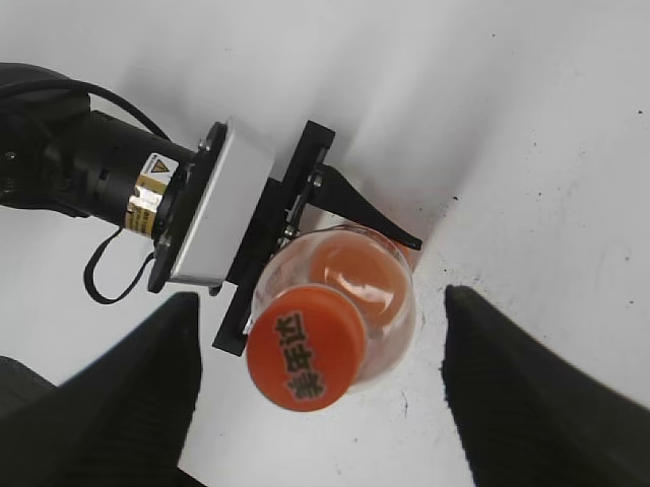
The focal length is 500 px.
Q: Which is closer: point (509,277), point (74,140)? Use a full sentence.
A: Of the two, point (509,277) and point (74,140), the one nearest the camera is point (74,140).
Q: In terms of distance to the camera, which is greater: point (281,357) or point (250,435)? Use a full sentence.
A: Of point (281,357) and point (250,435), the more remote from the camera is point (250,435).
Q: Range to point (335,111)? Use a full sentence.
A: From the lens, point (335,111) is about 36.1 centimeters away.
